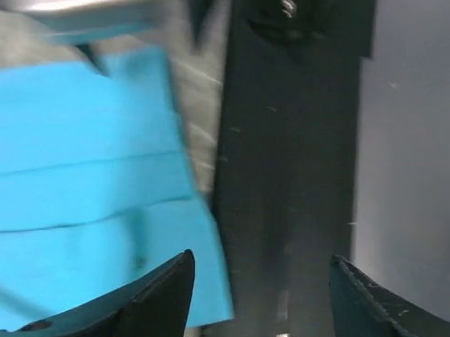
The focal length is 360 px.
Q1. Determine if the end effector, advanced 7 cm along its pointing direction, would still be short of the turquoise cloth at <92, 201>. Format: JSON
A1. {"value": true}

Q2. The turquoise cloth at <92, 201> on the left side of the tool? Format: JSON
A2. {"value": true}

